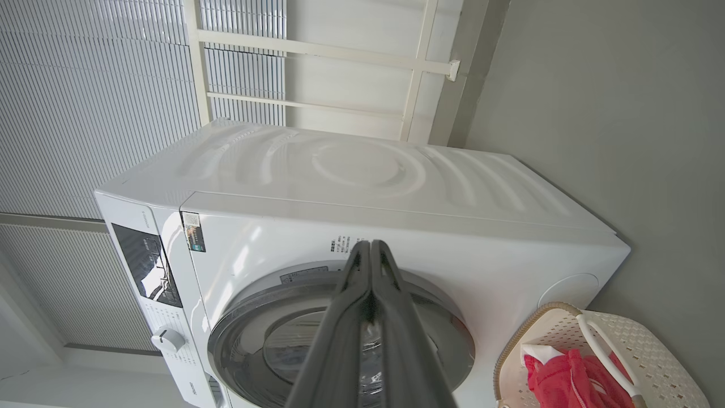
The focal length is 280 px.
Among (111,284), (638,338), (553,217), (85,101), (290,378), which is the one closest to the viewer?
(638,338)

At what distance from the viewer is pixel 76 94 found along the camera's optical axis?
3.758ft

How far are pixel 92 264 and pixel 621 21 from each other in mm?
2328

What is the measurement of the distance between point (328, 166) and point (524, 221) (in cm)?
36.2

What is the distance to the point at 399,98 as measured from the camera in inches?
49.02

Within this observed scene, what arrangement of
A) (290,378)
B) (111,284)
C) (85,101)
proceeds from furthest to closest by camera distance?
(111,284) > (85,101) > (290,378)

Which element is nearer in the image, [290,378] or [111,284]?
[290,378]

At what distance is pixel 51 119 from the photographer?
3.999ft

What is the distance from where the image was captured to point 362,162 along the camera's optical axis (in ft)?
1.97

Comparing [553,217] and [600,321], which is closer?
[600,321]

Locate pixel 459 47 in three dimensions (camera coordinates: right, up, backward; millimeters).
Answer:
(394, 738, -1111)

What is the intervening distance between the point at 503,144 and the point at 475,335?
0.64m

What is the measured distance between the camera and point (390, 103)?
125.7 cm

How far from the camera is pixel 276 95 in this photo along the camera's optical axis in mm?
1220

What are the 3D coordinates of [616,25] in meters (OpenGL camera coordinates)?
(0.488, 0.392, -0.502)

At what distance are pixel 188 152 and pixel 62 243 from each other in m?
1.60

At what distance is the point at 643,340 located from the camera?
1.184 ft

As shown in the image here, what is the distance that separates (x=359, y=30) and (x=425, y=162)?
822 mm

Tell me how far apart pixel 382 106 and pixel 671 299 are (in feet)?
3.79

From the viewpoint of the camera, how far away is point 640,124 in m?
0.46

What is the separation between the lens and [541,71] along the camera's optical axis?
2.359 ft

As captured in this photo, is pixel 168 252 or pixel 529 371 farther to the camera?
pixel 529 371

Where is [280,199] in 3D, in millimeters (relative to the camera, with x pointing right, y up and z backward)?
(-123, 44, -421)
